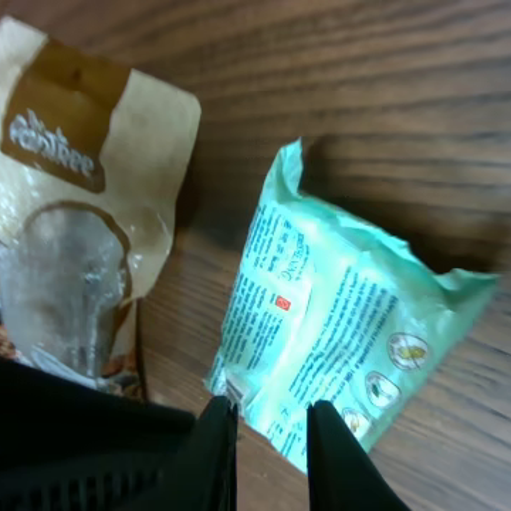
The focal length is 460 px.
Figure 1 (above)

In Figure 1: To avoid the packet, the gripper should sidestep left.
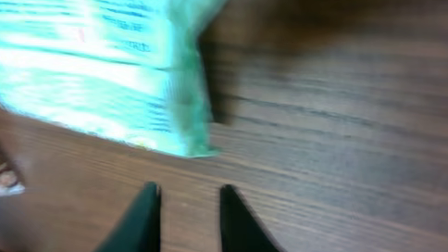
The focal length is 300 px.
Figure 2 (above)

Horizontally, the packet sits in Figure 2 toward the left.
